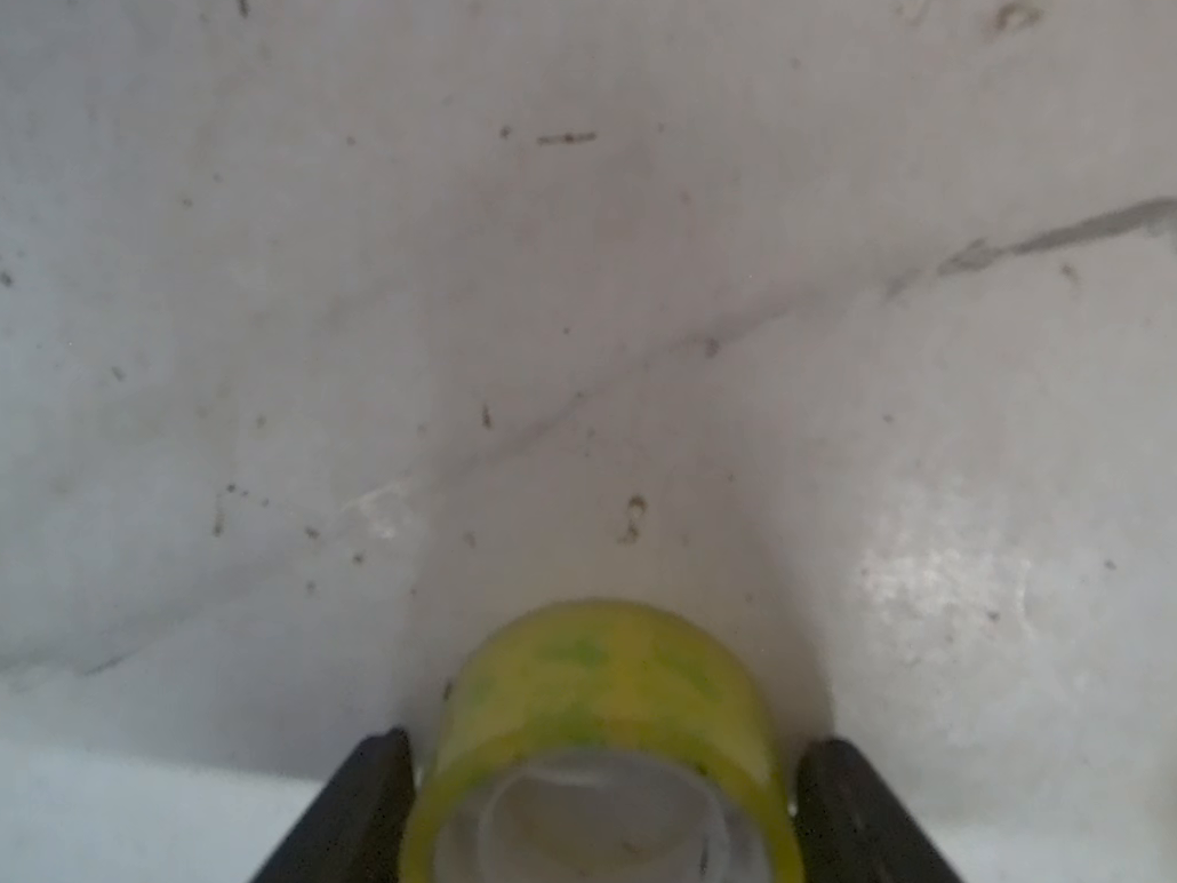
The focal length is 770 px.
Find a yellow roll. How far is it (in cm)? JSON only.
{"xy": [598, 838], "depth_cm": 9.5}
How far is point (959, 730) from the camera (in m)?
0.095
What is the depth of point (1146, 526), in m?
0.086
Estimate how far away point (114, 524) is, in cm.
9.1
